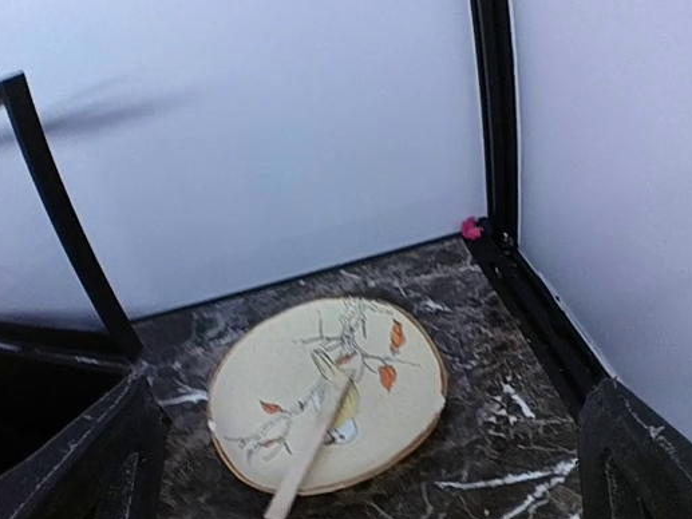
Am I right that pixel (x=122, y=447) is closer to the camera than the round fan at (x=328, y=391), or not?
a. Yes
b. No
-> a. Yes
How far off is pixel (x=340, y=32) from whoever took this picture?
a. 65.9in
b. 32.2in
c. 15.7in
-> c. 15.7in
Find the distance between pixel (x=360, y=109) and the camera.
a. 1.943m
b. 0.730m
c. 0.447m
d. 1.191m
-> c. 0.447m
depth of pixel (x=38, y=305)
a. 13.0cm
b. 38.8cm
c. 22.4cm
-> b. 38.8cm
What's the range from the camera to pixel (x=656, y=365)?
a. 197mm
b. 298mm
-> b. 298mm
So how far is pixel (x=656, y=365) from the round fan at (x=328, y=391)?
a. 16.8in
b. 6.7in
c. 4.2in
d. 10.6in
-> d. 10.6in
